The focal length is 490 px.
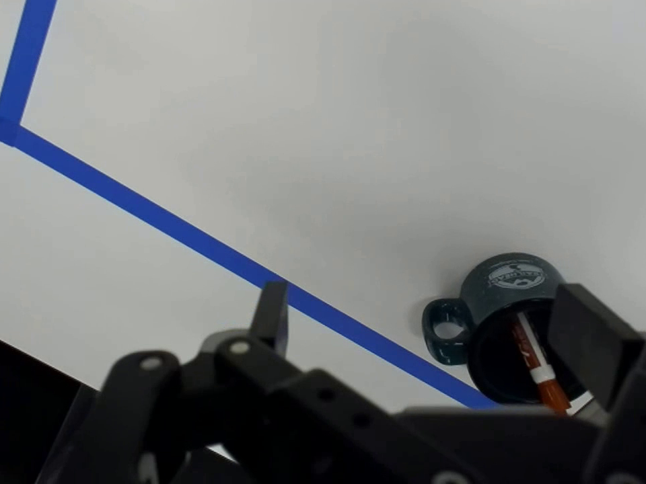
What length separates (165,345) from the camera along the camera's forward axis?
21.13 inches

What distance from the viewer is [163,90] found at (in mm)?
421

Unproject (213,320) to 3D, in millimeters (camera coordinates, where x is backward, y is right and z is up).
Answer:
(-514, -114, -82)

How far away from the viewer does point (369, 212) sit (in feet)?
1.448

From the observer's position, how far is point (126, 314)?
52.6 centimetres

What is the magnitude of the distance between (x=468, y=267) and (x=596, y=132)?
0.151m

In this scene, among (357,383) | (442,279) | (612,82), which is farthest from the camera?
(357,383)

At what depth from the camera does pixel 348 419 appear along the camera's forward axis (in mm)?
85

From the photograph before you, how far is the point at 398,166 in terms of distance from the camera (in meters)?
0.421

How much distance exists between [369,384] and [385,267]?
0.464 feet

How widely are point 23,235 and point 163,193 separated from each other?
0.165 meters

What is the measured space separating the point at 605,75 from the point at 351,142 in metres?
0.198

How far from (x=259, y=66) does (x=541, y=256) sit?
293 mm

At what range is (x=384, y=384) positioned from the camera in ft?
1.707

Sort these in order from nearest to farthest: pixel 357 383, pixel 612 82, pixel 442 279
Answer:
pixel 612 82 < pixel 442 279 < pixel 357 383

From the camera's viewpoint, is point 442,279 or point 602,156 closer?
point 602,156

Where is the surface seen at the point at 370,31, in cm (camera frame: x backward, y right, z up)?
(-38.0, 3.6, 16.2)

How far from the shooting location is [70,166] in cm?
46.3

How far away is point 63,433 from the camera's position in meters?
0.818

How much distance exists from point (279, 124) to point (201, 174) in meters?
0.087

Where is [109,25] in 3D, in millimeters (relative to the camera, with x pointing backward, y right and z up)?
(-406, -175, 177)

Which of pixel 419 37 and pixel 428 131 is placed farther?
pixel 428 131

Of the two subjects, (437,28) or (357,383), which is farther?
(357,383)
